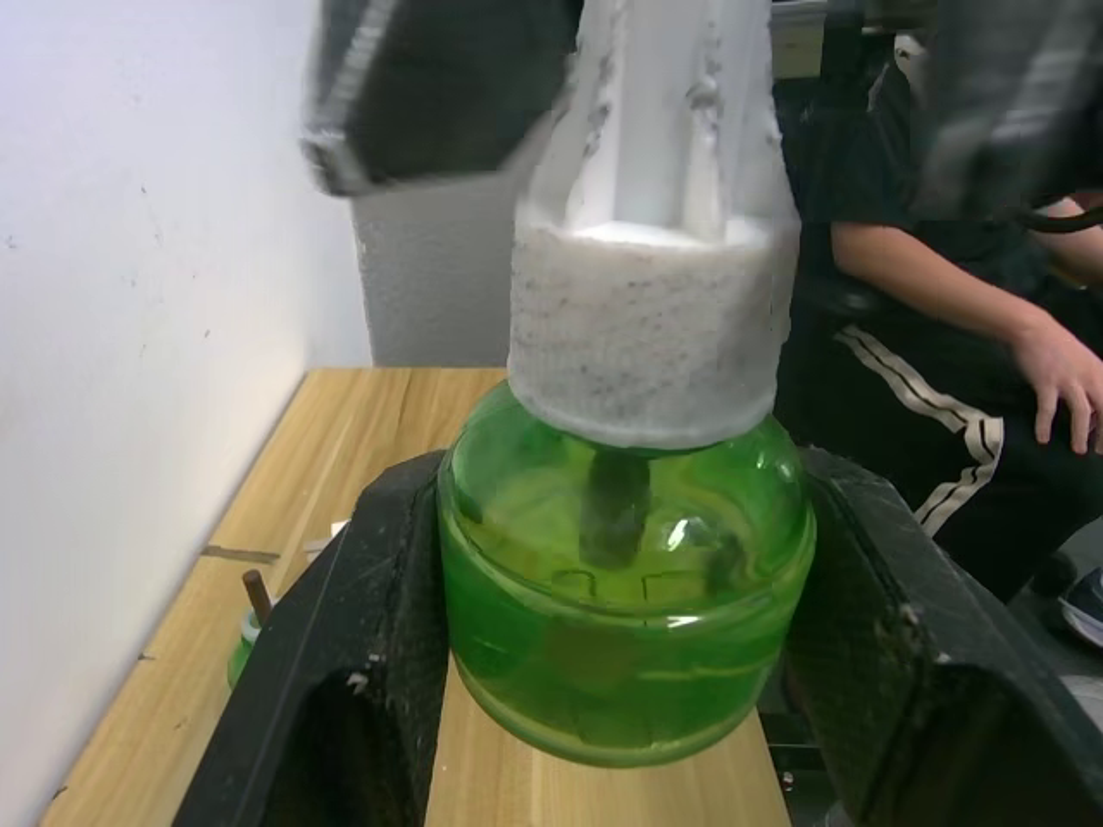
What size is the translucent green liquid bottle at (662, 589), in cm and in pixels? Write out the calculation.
Actual size ≈ 3.6 cm
Edge pixels: (444, 561), (793, 606)
Size in pixels = sqrt((793 - 444)^2 + (606 - 561)^2) = 352 px
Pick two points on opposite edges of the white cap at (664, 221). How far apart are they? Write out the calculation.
Actual size ≈ 2.4 cm
Edge pixels: (517, 215), (798, 228)
Size in pixels = sqrt((798 - 517)^2 + (228 - 215)^2) = 281 px
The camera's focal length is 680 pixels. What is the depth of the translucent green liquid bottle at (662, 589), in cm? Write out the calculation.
Depth = focal length * actual size / size in pixels = 680 * 3.6 / 352 = 7.0 cm
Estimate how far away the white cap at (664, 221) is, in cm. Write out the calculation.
Depth = focal length * actual size / size in pixels = 680 * 2.4 / 281 = 5.8 cm
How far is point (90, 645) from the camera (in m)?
0.296
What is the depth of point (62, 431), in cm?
28.0
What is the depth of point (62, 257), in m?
0.280
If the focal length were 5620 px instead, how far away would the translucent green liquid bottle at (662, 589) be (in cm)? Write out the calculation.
Depth = focal length * actual size / size in pixels = 5620 * 3.6 / 352 = 57.5 cm
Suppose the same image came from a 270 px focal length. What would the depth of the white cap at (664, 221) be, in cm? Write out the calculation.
Depth = focal length * actual size / size in pixels = 270 * 2.4 / 281 = 2.3 cm
